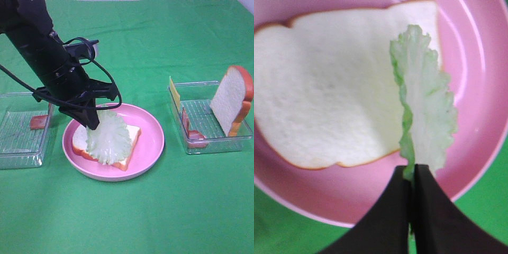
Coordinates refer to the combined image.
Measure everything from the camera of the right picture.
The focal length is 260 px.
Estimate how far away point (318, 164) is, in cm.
17.1
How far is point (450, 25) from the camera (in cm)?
20.7
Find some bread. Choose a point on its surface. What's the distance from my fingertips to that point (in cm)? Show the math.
Where the fingertips would meet: at (409, 184), depth: about 12.1 cm
Bread: at (326, 95), depth: about 16.4 cm
Forward = object depth - fingertip depth = 16.4 - 12.1 = 4.3 cm
Right of the fingertips: about -5.2 cm
Down from the fingertips: about -4.5 cm
Total distance = sqrt(forward^2 + right^2 + down^2) = sqrt(4.3^2 + (-5.2)^2 + (-4.5)^2) = 8.1 cm
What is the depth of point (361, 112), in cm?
17.4
